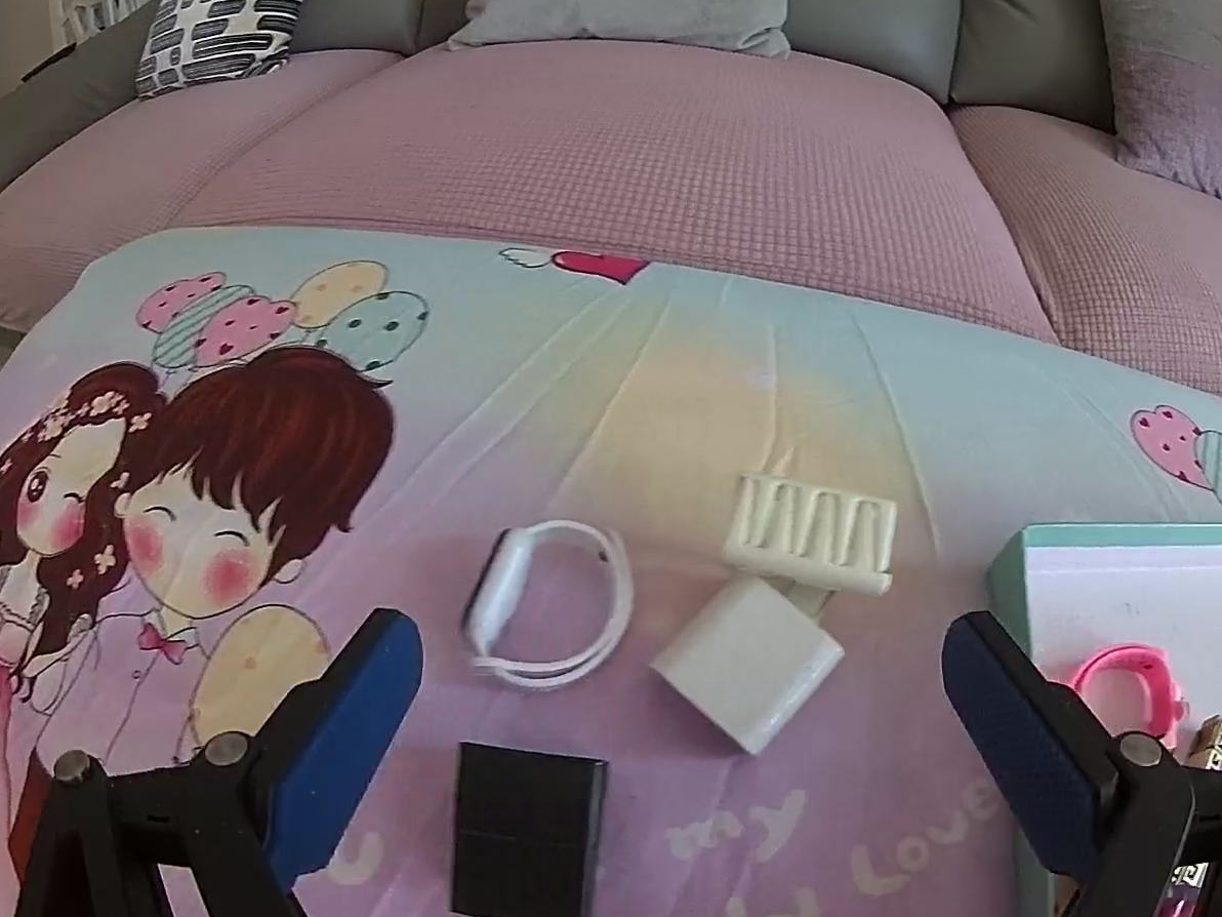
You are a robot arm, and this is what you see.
(1) What would the cream ribbed plastic holder measure tip to tip?
Solution: Around 49 millimeters long.
(2) distance camera the cream ribbed plastic holder
Solution: It's 178 millimeters away.
(3) between the white cube-shaped charger and the flat black rectangular block which is further from camera
Solution: Farther: the white cube-shaped charger
